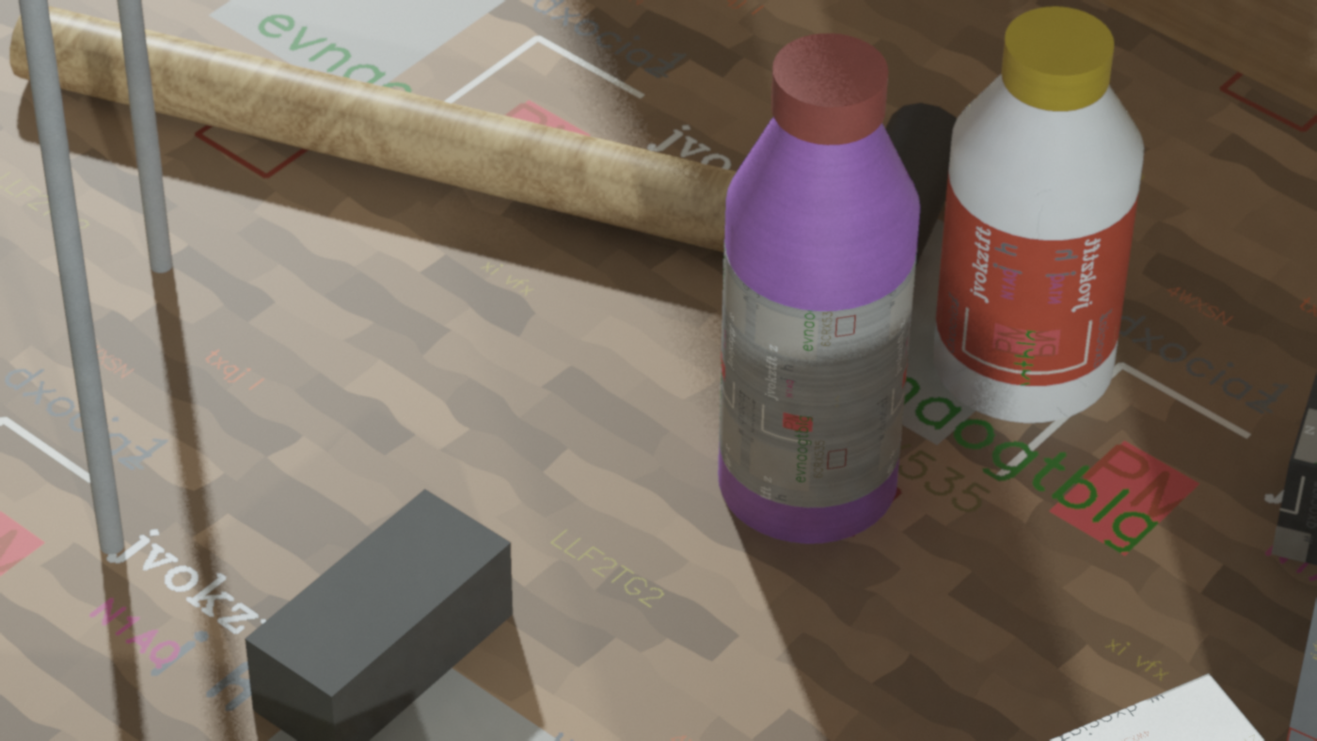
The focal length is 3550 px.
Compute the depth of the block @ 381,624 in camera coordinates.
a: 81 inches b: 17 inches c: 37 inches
c
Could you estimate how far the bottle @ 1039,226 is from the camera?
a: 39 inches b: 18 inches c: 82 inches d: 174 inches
a
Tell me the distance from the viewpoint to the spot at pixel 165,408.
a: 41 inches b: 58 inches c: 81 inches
a
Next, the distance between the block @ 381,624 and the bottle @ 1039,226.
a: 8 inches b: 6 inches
a
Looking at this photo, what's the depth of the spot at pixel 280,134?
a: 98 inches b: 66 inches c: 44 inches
c
